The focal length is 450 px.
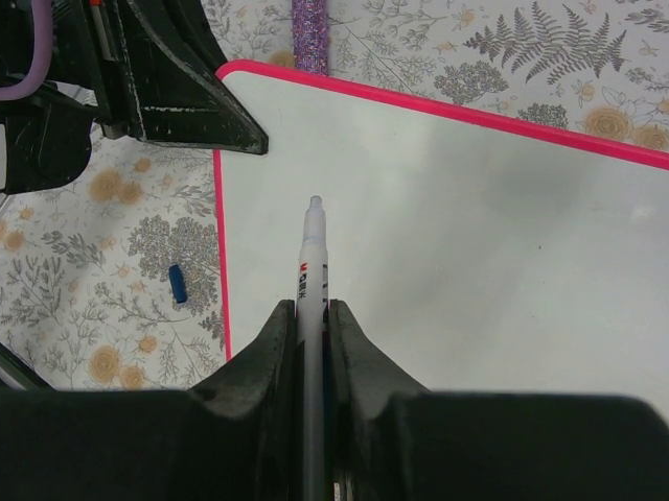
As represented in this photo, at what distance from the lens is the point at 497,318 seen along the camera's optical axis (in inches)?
10.73

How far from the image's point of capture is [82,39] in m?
0.25

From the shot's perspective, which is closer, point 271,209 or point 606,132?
point 271,209

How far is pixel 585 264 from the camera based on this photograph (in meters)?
0.24

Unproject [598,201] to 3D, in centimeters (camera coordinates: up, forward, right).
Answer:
(2.3, 21.6, 12.3)

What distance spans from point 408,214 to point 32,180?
0.26m

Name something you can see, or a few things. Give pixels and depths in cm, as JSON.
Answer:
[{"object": "whiteboard", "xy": [515, 261], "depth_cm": 25.1}, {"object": "white marker", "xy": [312, 261], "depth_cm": 14.8}]

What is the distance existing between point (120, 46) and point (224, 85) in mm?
61

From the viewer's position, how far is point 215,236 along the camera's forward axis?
0.51 metres

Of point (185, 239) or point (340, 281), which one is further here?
point (185, 239)

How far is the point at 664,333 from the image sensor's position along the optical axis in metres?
0.24

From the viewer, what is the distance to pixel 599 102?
0.46m

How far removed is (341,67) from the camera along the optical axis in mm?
530

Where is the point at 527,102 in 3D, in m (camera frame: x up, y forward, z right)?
(0.152, 0.473, 0.198)

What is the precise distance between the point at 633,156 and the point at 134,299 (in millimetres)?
475

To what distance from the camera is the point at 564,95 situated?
46.7cm

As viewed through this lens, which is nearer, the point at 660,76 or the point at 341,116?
the point at 341,116

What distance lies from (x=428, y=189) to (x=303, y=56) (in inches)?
12.71
